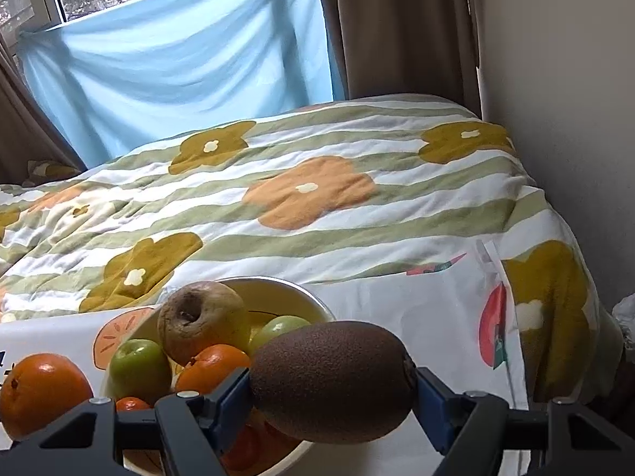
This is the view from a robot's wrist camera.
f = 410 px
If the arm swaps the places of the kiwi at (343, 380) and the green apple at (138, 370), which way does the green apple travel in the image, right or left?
Right

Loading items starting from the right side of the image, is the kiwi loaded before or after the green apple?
Before

